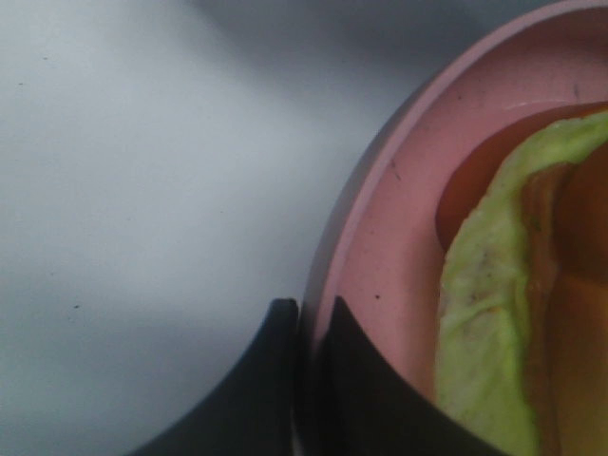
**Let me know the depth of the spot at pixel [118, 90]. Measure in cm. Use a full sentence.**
From the lens, the spot at pixel [118, 90] is about 23.1cm away.

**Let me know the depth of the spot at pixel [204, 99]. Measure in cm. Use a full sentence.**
From the lens, the spot at pixel [204, 99] is about 24.8cm away.

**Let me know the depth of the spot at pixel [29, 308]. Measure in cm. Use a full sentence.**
From the lens, the spot at pixel [29, 308] is about 22.1cm away.

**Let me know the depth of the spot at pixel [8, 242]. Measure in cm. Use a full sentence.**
From the lens, the spot at pixel [8, 242] is about 21.6cm away.

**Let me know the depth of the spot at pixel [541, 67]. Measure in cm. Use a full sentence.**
From the lens, the spot at pixel [541, 67] is about 14.9cm away.

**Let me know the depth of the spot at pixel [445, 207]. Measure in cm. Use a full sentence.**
From the lens, the spot at pixel [445, 207] is about 14.7cm away.

